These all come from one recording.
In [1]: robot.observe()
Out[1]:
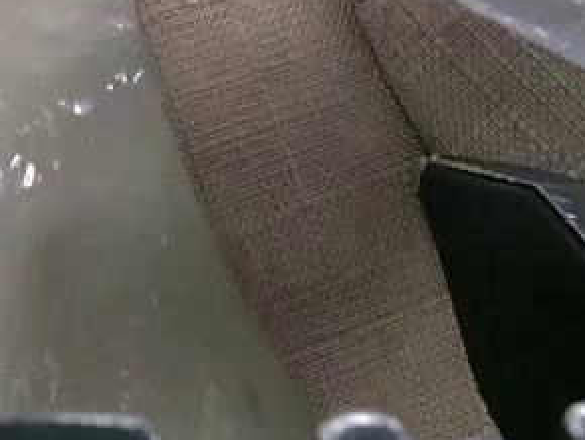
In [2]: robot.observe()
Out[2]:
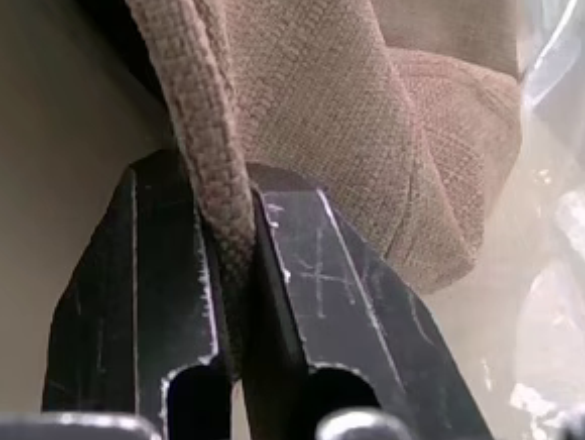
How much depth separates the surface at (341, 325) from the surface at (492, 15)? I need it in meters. 0.109
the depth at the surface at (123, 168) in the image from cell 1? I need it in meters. 0.116
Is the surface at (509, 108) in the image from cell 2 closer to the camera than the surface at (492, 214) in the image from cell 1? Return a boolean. False
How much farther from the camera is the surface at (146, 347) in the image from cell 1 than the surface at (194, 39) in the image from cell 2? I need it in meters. 0.041
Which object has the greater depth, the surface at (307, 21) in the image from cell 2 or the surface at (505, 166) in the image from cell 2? surface at (505, 166) in the image from cell 2
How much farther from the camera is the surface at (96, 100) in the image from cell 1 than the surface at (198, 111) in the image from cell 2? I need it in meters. 0.047
